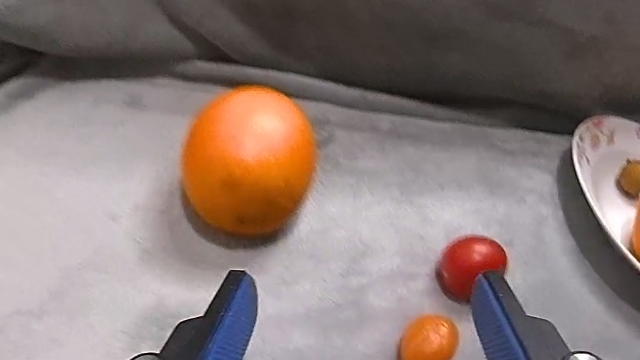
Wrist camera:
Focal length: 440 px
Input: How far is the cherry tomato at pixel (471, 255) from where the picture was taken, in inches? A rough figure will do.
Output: around 8 in
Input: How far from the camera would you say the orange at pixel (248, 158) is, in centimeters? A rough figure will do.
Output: around 18 cm
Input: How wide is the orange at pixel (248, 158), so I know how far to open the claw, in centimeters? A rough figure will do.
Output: around 6 cm
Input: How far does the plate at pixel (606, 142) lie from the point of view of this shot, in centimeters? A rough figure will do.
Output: around 31 cm
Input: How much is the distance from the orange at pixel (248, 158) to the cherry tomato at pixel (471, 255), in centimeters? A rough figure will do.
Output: around 11 cm
